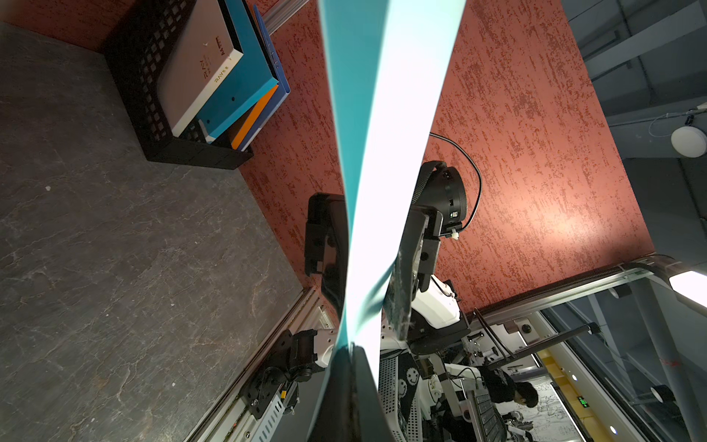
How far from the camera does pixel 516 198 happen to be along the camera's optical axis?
2.239 ft

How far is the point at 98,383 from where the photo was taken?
13.53 inches

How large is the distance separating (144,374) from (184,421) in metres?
0.10

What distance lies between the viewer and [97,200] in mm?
429

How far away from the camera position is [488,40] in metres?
0.62

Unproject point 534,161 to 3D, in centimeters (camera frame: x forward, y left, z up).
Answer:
(65.3, -48.3, 14.2)

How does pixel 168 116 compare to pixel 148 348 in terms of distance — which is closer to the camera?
pixel 148 348

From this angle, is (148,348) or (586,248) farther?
(586,248)

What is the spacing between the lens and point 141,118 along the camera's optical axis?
1.753 ft

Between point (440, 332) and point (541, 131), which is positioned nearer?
point (440, 332)

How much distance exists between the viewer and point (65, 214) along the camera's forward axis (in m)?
0.38

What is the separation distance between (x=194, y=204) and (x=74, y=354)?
33.6 cm

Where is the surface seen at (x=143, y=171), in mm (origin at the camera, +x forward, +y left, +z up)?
(521, 435, 94)

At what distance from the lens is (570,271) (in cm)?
68.6

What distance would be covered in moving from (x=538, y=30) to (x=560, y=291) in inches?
24.64

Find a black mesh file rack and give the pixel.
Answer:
(153, 115)

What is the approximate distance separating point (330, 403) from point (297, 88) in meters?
0.82

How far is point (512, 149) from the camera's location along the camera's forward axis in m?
0.66

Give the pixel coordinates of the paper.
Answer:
[382,153]
